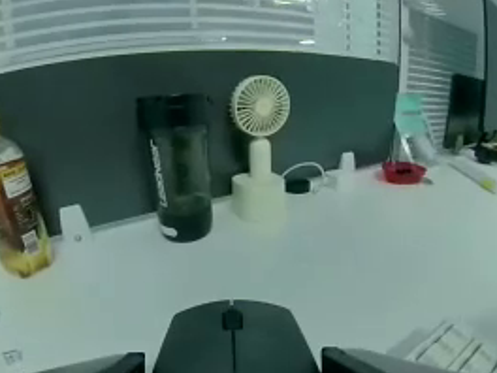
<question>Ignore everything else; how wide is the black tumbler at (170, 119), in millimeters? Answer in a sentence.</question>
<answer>The black tumbler at (170, 119) is approximately 71 millimeters in width.</answer>
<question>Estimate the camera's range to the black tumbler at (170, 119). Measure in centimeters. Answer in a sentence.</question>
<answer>From the lens, the black tumbler at (170, 119) is about 31.4 centimeters away.</answer>
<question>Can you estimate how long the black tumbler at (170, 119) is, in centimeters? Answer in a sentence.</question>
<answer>The estimated length of the black tumbler at (170, 119) is 18.7 centimeters.</answer>
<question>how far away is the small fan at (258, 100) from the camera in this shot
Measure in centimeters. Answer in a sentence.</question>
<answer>The camera is separated from the small fan at (258, 100) by 38.9 centimeters.</answer>
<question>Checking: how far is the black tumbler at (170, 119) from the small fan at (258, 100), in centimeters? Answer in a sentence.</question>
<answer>The real-world distance between the black tumbler at (170, 119) and the small fan at (258, 100) is approximately 14.4 centimeters.</answer>
